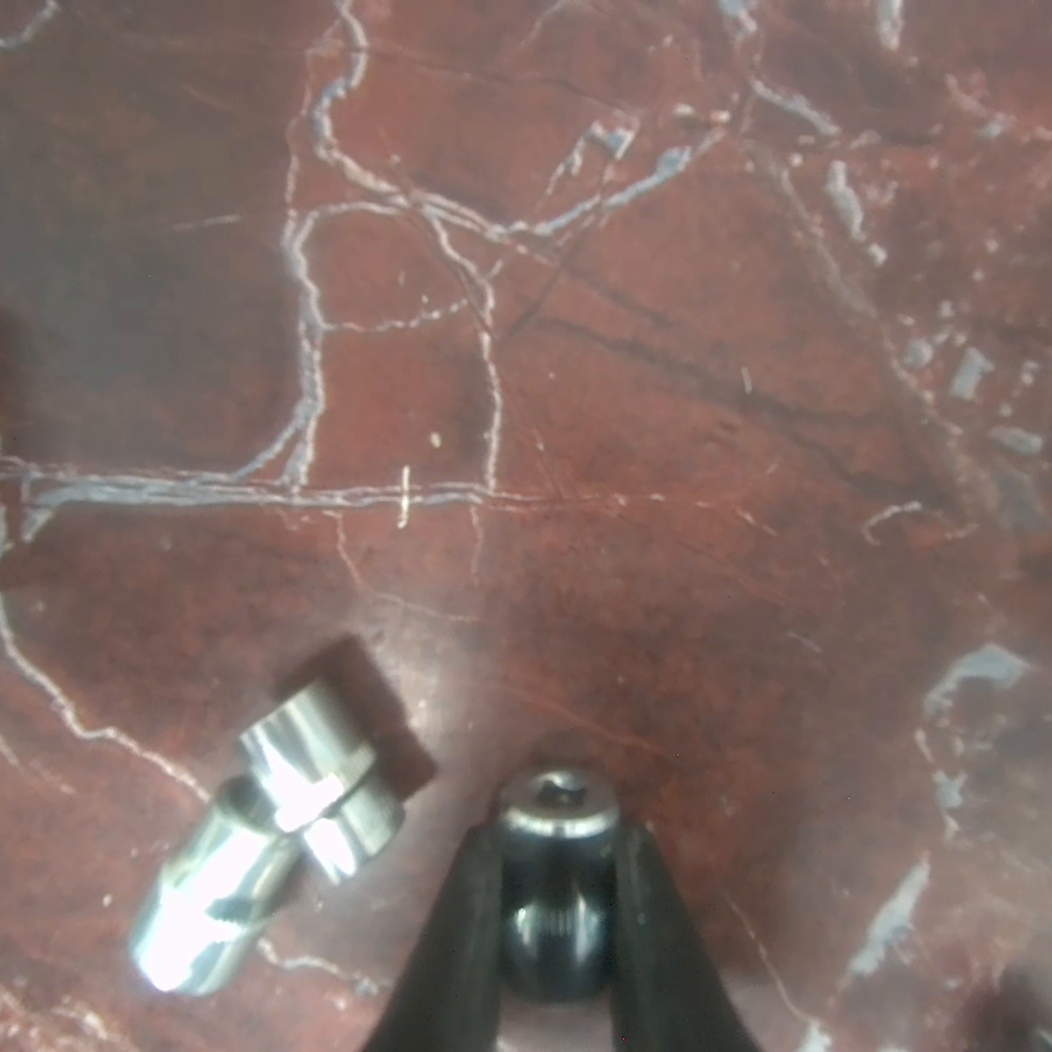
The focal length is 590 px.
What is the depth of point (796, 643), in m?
0.095
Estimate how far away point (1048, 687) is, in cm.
9.4
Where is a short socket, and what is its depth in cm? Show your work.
Pixel: (212, 900)
Edges: (169, 860), (265, 925)
Apparent span = sqrt((265 - 169)^2 + (925 - 860)^2) = 116 px
Physical span ≈ 1.7 cm
Depth = focal length * physical span / apparent span = 590 * 1.7 / 116 = 8.6 cm
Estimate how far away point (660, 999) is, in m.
0.062
